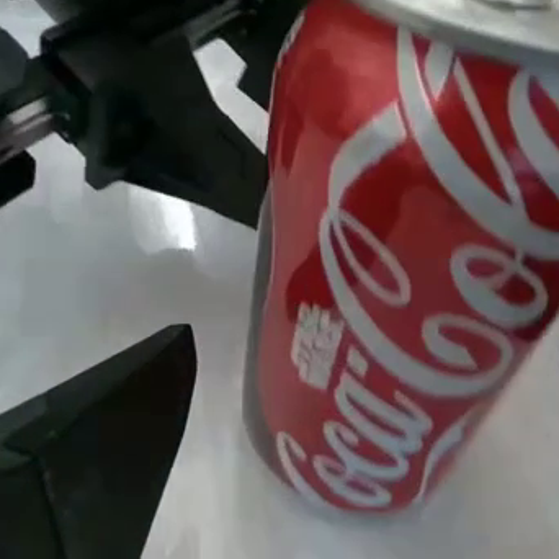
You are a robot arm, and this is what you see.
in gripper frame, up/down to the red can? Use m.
0.047 m up
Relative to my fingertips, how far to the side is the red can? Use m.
0.008 m to the right
